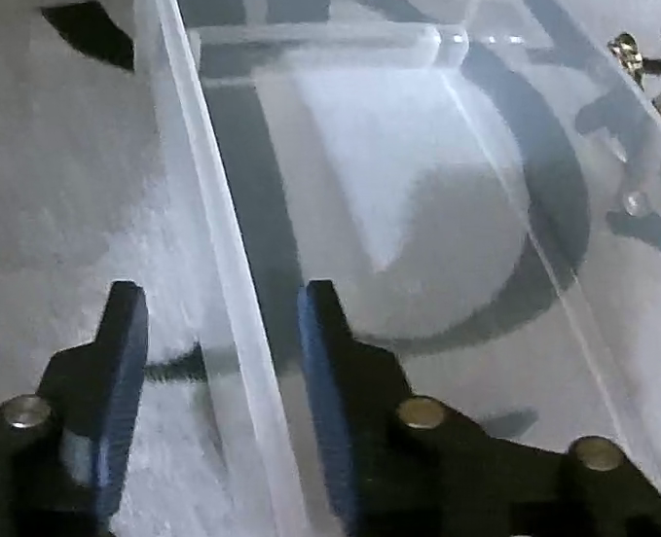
How far apart are pixel 263,147 and pixel 79,320 in real space, point to point? Roughly is fine.
10 cm
From the camera's point of view, how much farther is pixel 263,147 than pixel 171,326? Roughly is fine.
5 cm
Tell me: pixel 79,320 or pixel 268,98, which is nearer the camera?
pixel 79,320
